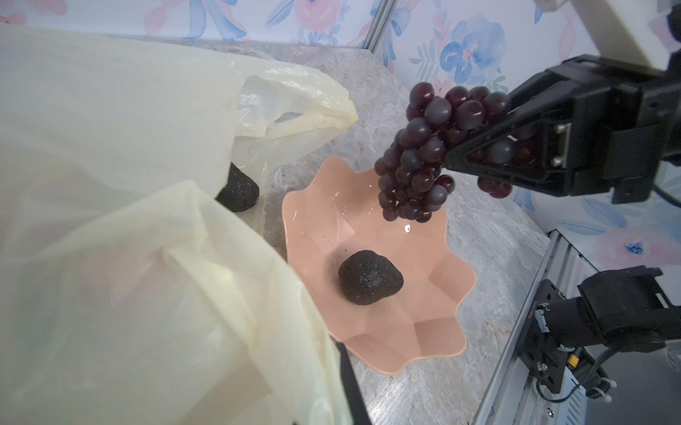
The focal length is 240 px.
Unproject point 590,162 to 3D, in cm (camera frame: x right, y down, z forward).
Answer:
(15.9, -3.2, 14.8)

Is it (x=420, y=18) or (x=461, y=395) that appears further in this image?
(x=420, y=18)

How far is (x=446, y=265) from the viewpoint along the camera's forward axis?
0.333 meters

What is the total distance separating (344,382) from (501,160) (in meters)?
0.178

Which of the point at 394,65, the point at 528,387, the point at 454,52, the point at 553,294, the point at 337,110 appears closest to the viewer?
the point at 337,110

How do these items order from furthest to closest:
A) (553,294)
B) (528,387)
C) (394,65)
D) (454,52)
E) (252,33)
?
1. (394,65)
2. (454,52)
3. (252,33)
4. (553,294)
5. (528,387)

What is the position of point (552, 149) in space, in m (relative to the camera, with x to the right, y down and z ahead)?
(0.141, -0.041, 0.155)

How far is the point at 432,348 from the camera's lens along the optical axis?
245 mm

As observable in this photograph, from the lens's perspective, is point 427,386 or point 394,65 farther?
point 394,65

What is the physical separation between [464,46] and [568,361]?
677mm

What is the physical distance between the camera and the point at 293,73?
0.728ft

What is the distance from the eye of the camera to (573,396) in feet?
1.168

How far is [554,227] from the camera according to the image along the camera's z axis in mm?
597

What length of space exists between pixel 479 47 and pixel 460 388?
0.701 m

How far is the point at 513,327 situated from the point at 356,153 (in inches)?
14.88

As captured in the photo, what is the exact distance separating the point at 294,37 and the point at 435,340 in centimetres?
68.6

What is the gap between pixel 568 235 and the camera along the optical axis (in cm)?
58.3

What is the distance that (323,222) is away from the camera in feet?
1.046

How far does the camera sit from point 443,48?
2.153 ft

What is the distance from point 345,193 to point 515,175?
210 millimetres

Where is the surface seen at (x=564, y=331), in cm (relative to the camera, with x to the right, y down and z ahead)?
(35.5, 16.7, 36.8)

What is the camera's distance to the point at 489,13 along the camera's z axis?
0.565 metres

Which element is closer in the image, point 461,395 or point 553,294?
point 461,395
